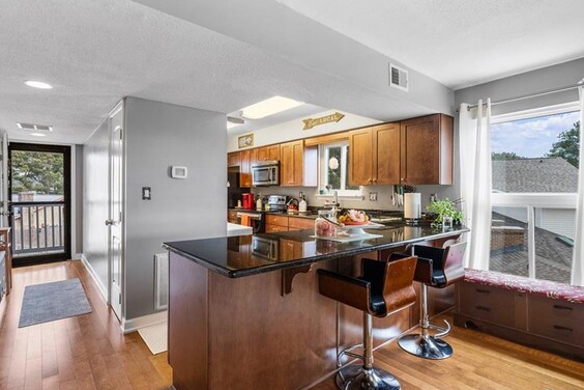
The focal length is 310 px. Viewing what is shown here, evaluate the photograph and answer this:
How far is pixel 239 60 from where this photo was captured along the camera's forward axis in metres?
2.04

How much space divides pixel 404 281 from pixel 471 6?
6.04ft

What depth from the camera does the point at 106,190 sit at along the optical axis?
12.3ft

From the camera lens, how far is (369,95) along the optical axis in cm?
281

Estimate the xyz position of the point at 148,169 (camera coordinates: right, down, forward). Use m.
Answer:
(-1.40, -0.25, 3.02)

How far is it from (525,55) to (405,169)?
153 centimetres

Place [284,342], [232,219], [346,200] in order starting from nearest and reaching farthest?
1. [284,342]
2. [346,200]
3. [232,219]

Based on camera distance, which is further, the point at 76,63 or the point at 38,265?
the point at 38,265

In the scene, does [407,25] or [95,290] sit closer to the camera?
[407,25]

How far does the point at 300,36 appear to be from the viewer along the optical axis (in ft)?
6.74

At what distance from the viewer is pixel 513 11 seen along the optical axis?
2156mm

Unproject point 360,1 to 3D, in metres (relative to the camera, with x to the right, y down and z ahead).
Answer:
(0.43, -1.21, 1.96)

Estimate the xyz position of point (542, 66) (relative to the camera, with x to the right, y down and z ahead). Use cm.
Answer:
(243, -124, 310)

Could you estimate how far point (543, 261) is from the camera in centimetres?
323

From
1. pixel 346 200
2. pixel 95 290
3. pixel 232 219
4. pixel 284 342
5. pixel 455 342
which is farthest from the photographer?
pixel 232 219

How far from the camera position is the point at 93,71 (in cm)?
225

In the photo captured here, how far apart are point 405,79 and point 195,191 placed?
2401 mm

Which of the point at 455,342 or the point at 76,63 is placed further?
the point at 455,342

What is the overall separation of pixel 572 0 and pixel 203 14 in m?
2.32

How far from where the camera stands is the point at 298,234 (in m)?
2.56

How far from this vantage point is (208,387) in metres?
1.65

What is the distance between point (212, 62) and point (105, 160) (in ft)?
8.36

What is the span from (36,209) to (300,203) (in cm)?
483
